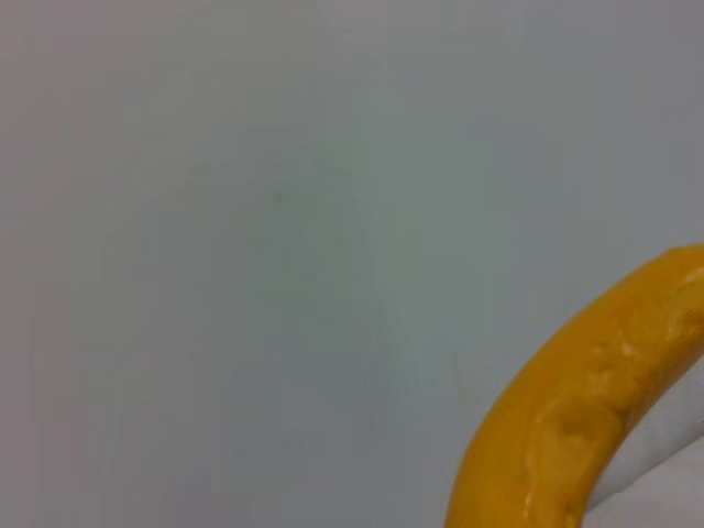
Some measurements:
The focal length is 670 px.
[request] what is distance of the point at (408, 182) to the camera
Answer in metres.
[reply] 0.423 metres
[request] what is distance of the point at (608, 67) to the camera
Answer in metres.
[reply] 0.464 metres
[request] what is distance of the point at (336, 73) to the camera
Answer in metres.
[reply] 0.400 metres
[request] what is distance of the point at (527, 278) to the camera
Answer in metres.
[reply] 0.450 metres
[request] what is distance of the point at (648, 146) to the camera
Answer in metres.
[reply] 0.474 metres
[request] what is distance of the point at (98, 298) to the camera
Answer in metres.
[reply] 0.365 metres
